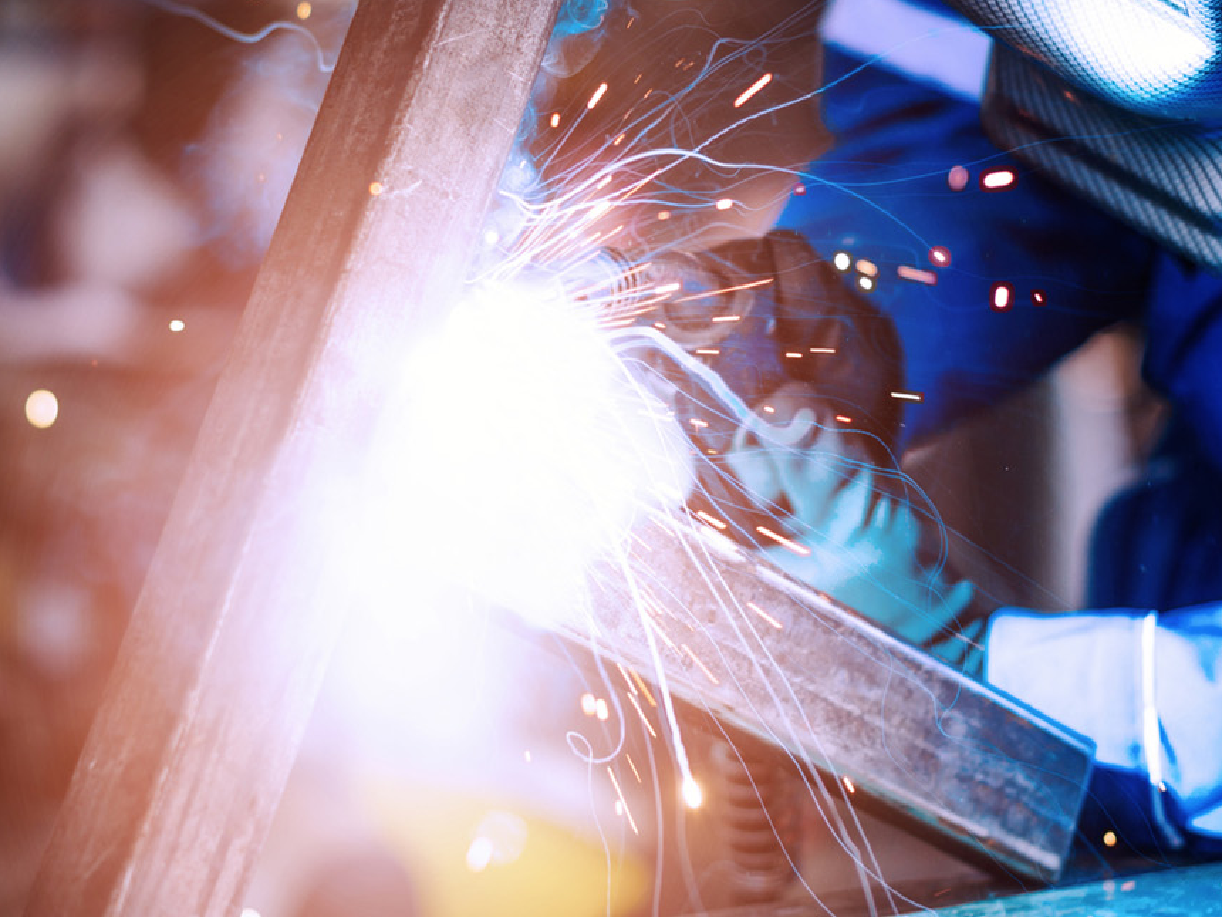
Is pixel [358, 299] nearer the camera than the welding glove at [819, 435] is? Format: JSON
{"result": true}

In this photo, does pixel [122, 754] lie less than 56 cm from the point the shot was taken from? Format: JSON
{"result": true}

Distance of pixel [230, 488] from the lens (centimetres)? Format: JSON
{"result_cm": 43.8}

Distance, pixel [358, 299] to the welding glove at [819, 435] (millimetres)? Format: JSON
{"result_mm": 256}

